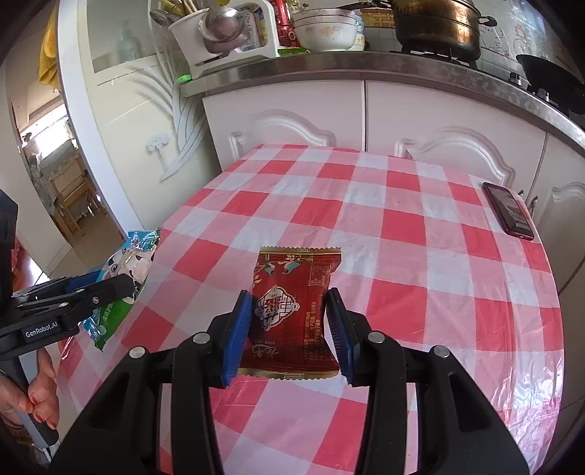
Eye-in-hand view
Question: Give the 3D distance separating the spot at (x=353, y=134) and the spot at (x=355, y=398).
A) 292 millimeters
B) 439 millimeters
C) 659 millimeters
Answer: B

Question: What distance is the spot at (x=353, y=134) from the camera at?
A) 407 millimeters
B) 250 millimeters
Answer: A

Question: What depth would a depth sensor at the camera report for the spot at (x=349, y=395)?
A) 229 millimeters
B) 403 millimeters
C) 131 millimeters
D) 74 millimeters
Answer: C

Question: I want to know how far the spot at (x=322, y=181) is from the spot at (x=187, y=192).
A) 171 millimeters
B) 285 millimeters
C) 473 millimeters
D) 786 millimeters
Answer: C

Question: Out of the spot at (x=187, y=192) and the spot at (x=355, y=398), which is closer in?
A) the spot at (x=355, y=398)
B) the spot at (x=187, y=192)
Answer: A

Question: Compute the depth of the spot at (x=402, y=102) in camera coordinates.
A) 316 millimeters
B) 203 millimeters
Answer: A

Question: How much distance separates the camera from the spot at (x=141, y=316)?
A) 99 millimeters
B) 202 millimeters
Answer: B

